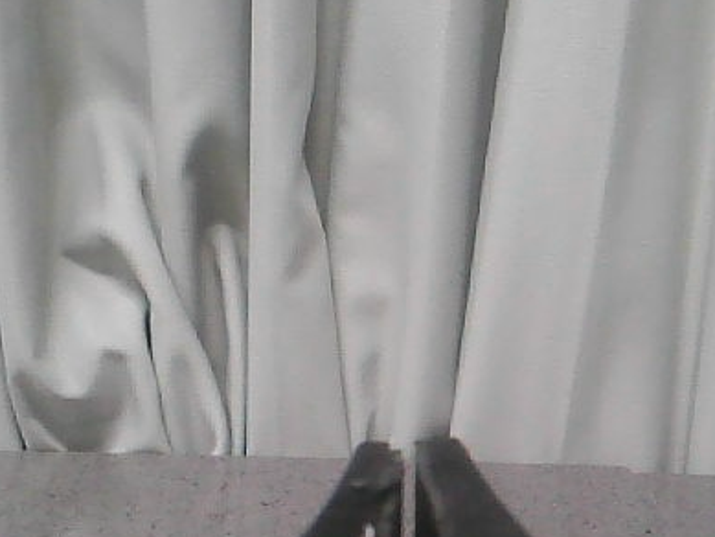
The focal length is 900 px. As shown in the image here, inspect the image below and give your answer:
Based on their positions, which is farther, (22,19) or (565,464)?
(565,464)

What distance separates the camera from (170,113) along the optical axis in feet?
2.07

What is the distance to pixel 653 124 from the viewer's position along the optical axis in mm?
628

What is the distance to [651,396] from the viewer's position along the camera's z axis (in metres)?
0.67

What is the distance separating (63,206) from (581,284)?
1.235 feet

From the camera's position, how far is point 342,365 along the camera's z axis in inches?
26.34

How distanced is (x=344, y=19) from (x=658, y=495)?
39.8 cm

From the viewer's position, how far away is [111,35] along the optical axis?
674mm

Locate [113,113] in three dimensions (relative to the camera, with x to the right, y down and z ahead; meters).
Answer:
(-0.181, -0.115, 0.692)

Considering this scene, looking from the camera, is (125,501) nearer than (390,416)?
Yes

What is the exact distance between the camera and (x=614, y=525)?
1.901 ft

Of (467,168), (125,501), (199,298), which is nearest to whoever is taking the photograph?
(125,501)

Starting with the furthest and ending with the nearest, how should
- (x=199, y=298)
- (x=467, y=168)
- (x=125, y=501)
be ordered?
(x=199, y=298) > (x=467, y=168) > (x=125, y=501)

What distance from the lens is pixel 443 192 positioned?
62.6 cm

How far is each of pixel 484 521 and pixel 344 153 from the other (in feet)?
1.89

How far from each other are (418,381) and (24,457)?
28.2 centimetres

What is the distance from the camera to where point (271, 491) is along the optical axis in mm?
610

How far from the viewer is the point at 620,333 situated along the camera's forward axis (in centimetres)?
65.2

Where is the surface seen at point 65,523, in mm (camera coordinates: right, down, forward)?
(-176, 154, 557)

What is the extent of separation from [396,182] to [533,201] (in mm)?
98

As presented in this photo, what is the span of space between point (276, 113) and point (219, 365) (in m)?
0.20

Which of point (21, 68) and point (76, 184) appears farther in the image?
point (76, 184)

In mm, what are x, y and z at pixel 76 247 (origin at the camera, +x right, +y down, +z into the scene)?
(-203, -15, 671)
